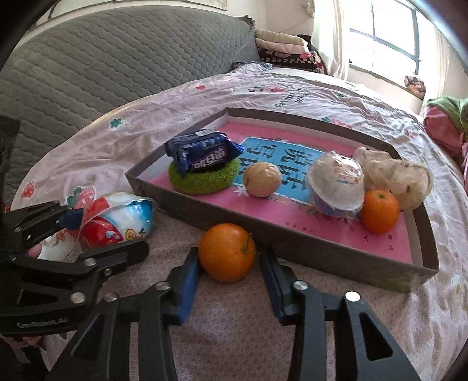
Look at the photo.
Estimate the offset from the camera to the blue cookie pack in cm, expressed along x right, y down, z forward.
(-2.8, -4.7, 15.9)
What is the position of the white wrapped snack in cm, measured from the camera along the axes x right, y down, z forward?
(7.1, -1.6, 10.8)
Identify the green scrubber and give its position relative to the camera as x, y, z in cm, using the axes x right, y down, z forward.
(-2.5, -2.4, 16.4)
